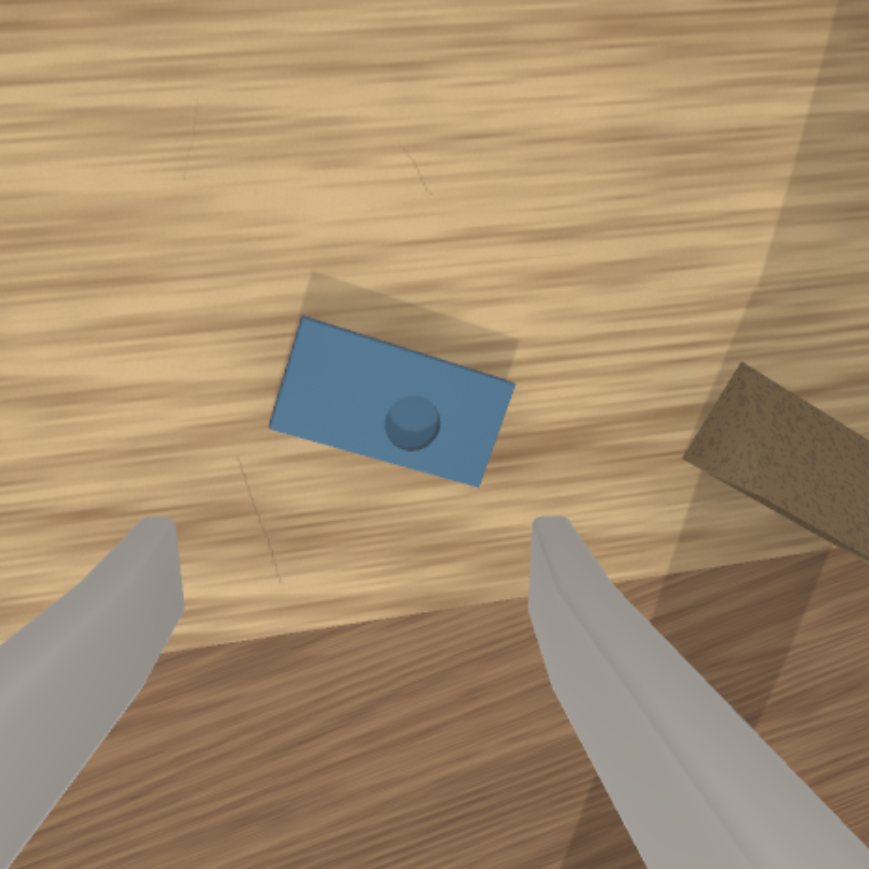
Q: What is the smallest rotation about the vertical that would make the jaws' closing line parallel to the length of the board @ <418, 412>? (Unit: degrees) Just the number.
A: 19
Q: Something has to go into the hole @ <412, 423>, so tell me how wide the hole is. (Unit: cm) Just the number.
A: 2.0
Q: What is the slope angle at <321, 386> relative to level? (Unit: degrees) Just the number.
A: 0
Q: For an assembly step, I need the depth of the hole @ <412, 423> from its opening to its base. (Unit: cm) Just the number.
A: 0.5
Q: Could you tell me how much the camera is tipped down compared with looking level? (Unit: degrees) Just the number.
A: 72
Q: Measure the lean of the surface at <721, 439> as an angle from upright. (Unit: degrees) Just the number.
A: 0
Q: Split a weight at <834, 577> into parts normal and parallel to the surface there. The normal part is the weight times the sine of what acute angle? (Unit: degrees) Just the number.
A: 90
